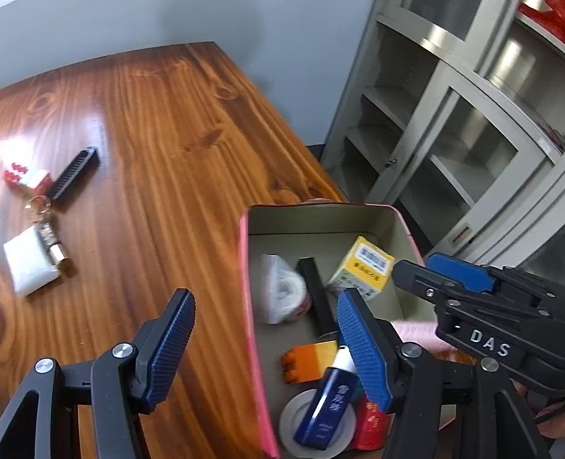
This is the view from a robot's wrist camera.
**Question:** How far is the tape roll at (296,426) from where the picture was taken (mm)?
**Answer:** around 190 mm

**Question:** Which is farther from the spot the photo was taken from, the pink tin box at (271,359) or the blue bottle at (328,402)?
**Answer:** the pink tin box

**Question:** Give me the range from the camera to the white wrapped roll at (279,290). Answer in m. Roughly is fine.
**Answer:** around 0.23 m

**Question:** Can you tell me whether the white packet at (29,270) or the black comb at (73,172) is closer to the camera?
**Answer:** the white packet

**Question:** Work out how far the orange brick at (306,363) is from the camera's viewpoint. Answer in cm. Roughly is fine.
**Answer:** around 22 cm

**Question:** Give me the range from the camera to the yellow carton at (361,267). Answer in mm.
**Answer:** around 257 mm

